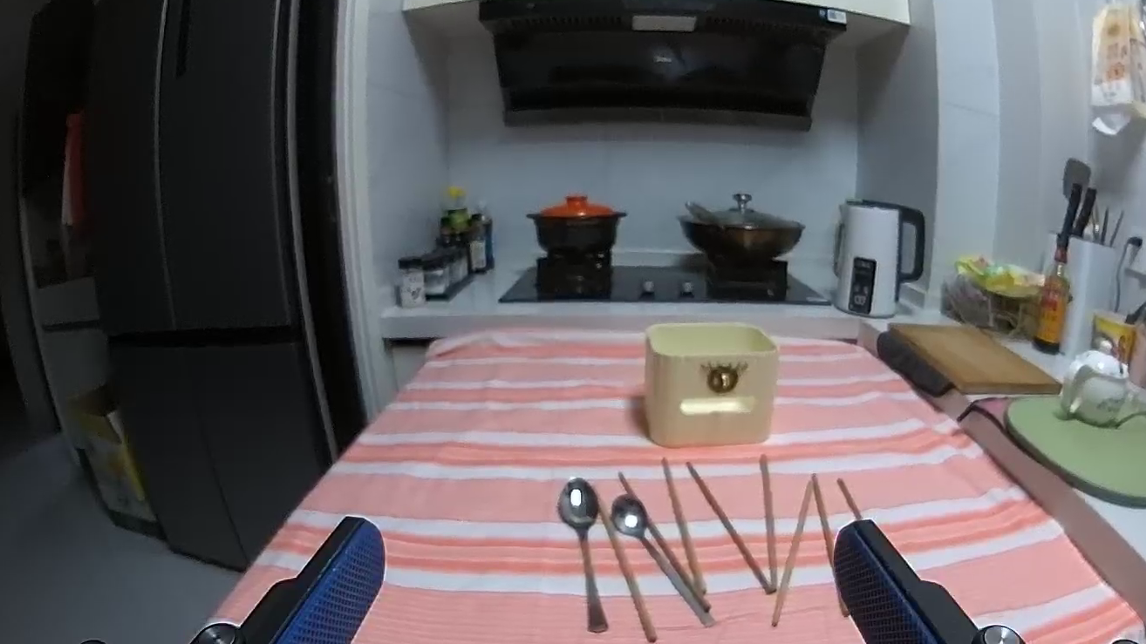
To put the wooden cutting board at 961,354 at the image centre by sliding the object itself, should it move right or left?
left
Which direction, left or right, would you tug the wooden cutting board at 961,354 to get it nearer the middle of the image?
left
